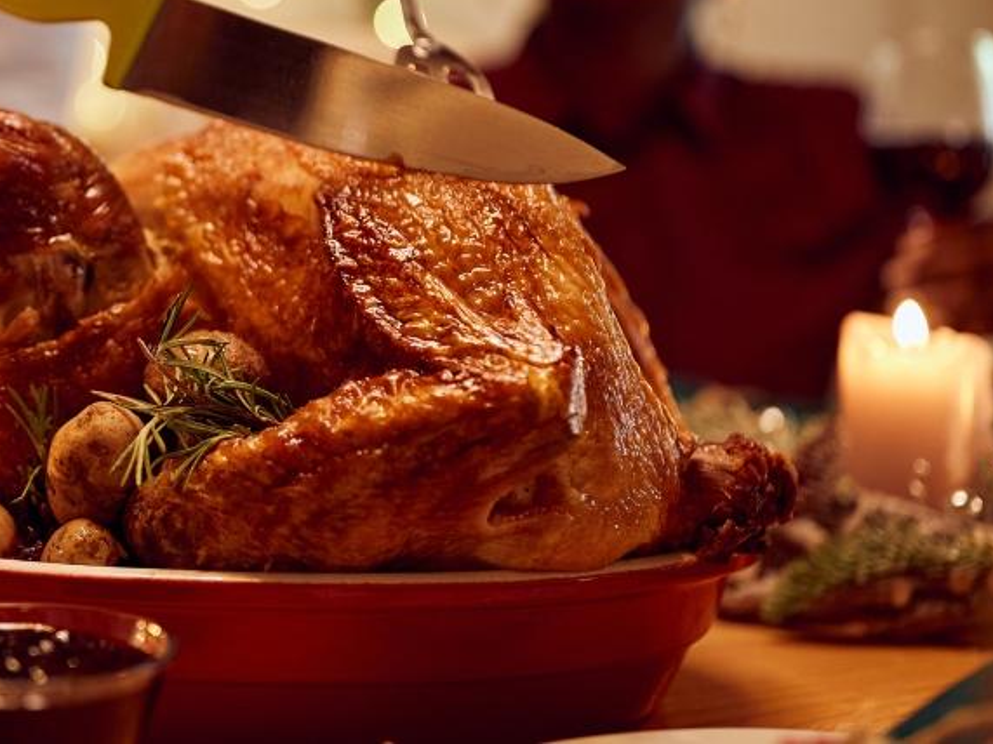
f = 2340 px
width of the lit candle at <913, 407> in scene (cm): 6.9
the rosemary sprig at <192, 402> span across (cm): 4.7
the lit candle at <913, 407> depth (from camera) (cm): 102.4
